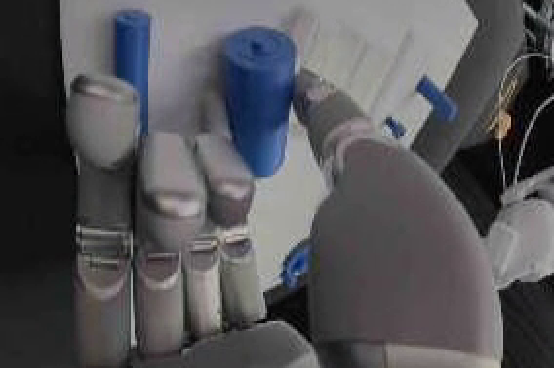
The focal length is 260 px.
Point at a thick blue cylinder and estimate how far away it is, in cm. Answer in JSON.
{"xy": [258, 63], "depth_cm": 10.7}
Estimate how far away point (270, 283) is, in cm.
37.1
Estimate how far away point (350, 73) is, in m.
0.177
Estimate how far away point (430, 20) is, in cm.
18.7
